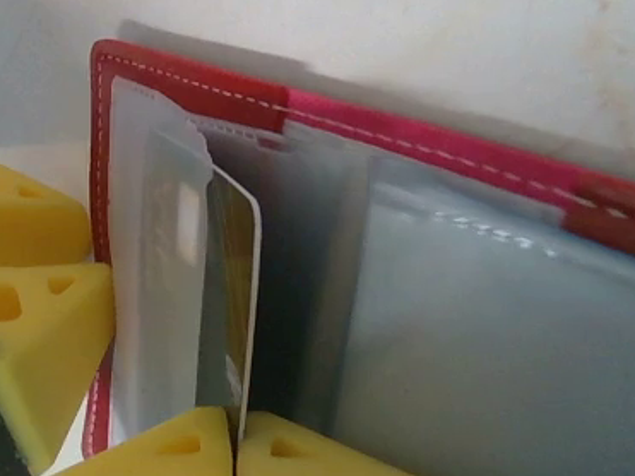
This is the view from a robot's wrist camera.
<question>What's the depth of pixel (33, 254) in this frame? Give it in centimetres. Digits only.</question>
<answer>15.2</answer>
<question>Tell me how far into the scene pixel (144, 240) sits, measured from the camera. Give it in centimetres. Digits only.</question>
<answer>13.0</answer>
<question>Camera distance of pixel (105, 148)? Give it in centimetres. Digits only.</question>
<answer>13.7</answer>
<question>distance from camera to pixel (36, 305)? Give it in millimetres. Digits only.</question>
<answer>121</answer>
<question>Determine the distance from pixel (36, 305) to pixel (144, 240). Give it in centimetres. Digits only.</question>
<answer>2.4</answer>
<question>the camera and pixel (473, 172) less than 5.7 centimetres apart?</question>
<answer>No.</answer>
